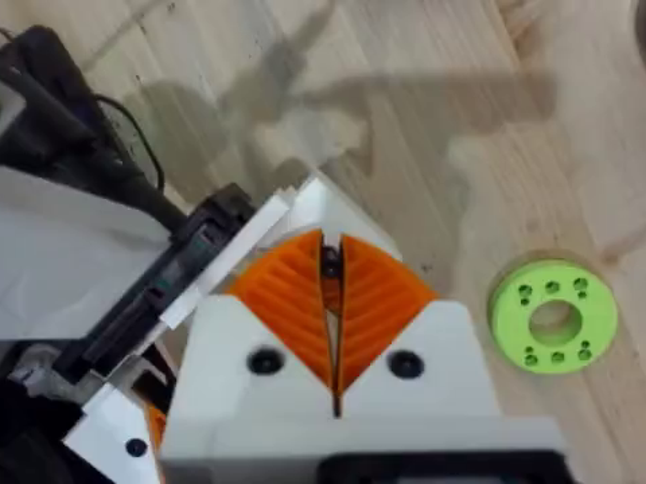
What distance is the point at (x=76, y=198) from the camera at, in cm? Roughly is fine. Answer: Roughly 17 cm from the viewpoint.
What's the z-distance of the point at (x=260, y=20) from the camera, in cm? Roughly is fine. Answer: Depth: 35 cm.
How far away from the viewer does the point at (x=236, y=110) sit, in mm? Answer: 366 mm, roughly.
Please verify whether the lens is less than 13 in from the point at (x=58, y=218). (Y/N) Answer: Y
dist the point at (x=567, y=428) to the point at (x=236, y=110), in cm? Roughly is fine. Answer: Around 37 cm.
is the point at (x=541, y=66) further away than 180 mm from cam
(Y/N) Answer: Y
